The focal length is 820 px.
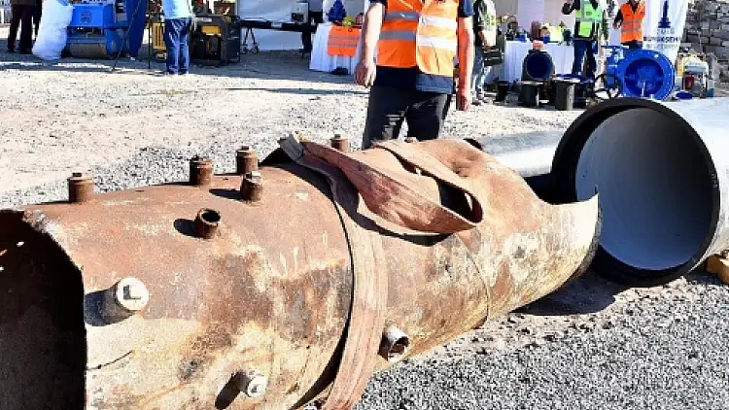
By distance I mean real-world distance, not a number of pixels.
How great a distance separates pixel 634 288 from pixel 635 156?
767 mm

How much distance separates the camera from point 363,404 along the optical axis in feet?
10.00

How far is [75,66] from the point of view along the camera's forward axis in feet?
41.0

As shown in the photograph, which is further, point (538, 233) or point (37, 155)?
point (37, 155)

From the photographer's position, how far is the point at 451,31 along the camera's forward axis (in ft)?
13.8

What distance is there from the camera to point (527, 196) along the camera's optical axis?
10.1 feet

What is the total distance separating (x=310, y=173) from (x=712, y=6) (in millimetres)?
21655

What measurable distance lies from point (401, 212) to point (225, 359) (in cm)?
72

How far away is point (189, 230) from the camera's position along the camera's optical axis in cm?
210

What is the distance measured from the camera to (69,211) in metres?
2.04

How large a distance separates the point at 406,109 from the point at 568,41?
902 cm

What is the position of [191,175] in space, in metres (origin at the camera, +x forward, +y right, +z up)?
(2.42, -0.50, 0.09)

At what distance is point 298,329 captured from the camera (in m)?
2.23

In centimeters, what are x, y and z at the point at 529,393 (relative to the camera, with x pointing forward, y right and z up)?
(316, 64, -73)

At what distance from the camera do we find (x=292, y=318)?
86.9 inches

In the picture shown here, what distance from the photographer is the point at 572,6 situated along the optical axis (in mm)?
11307

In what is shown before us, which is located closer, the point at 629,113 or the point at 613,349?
the point at 613,349

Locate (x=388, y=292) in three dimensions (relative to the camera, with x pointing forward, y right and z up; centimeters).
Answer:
(248, 7, -27)

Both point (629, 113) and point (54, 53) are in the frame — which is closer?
point (629, 113)

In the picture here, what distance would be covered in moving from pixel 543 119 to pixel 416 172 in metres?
7.16

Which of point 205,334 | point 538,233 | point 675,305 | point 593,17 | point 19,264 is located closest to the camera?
point 205,334

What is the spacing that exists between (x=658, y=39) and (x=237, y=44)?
7090 mm

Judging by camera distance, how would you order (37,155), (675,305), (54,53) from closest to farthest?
(675,305)
(37,155)
(54,53)
